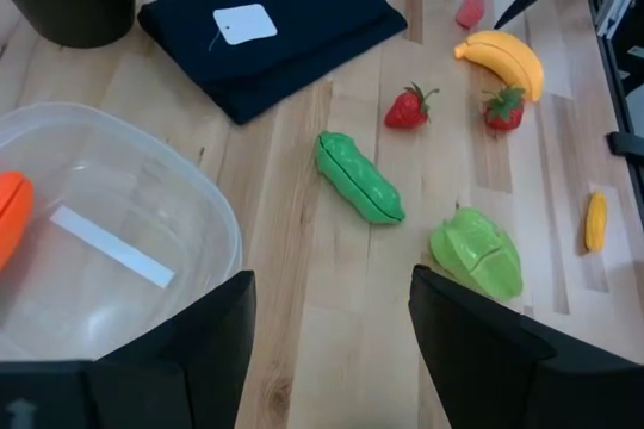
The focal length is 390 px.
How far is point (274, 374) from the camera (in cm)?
24.8
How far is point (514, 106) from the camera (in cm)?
34.8
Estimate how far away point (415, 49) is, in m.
0.391
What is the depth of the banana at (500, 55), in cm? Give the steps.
True span: about 8.5 cm
Opposite edges: (468, 37), (543, 81)
Span in pixels = sqrt((543 - 468)^2 + (81 - 37)^2) = 87 px
Distance = focal length * true span / span in pixels = 390 * 8.5 / 87 = 38.1 cm
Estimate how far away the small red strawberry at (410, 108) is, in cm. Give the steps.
True span: about 3.5 cm
Opposite edges: (403, 127), (418, 87)
Span in pixels = sqrt((418 - 403)^2 + (127 - 87)^2) = 43 px
Distance = focal length * true span / span in pixels = 390 * 3.5 / 43 = 31.7 cm
